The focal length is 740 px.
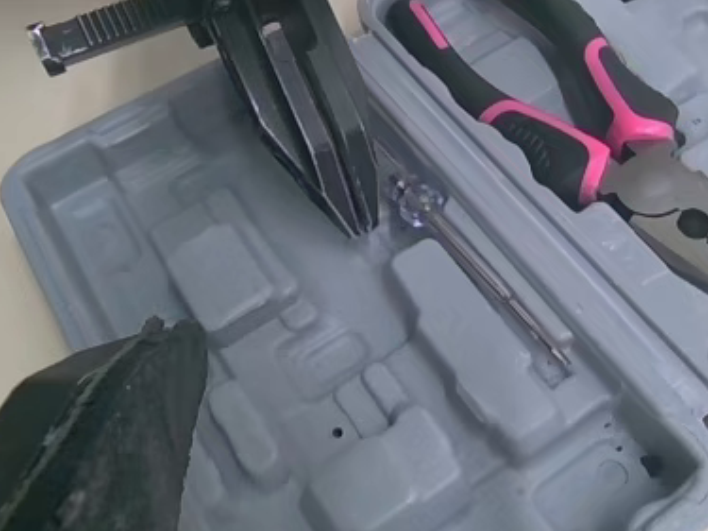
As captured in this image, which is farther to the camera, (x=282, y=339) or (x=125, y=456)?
(x=282, y=339)

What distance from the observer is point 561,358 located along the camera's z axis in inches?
7.38

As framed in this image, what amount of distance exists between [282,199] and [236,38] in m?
0.049

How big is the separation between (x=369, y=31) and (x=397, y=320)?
104 mm

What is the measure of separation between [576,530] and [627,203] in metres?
0.091

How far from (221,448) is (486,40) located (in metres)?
0.160

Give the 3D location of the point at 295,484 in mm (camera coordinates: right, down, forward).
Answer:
(-14, 54, 183)

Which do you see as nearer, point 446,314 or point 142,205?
point 446,314

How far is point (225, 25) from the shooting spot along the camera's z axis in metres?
0.204

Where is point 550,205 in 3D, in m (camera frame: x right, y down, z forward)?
(0.056, -0.017, 0.207)

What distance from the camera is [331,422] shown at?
0.191 metres

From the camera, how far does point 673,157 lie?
214 millimetres

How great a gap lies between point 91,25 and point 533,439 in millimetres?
161

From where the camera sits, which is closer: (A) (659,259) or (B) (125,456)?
(B) (125,456)

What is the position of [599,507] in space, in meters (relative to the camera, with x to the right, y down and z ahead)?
(0.058, 0.057, 0.170)

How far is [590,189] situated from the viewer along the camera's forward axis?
0.209 metres

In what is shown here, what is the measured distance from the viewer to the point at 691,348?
0.596 ft

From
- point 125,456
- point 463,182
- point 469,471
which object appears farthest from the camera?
point 463,182

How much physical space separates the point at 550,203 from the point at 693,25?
96 mm

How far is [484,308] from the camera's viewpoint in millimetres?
195

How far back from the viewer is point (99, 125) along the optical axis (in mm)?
237

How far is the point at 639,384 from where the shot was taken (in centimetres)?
17.6

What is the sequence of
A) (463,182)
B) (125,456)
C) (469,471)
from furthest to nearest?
(463,182)
(469,471)
(125,456)
